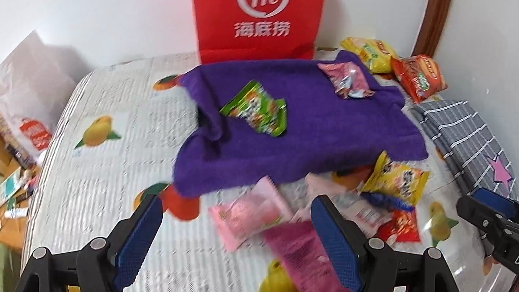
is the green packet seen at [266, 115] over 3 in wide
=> No.
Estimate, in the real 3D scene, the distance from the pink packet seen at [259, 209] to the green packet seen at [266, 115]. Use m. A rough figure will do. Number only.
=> 0.12
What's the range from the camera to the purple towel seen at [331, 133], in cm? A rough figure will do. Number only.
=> 31
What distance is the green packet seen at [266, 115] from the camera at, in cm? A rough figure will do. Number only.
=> 29
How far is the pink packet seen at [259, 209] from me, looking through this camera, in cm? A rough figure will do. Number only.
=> 22
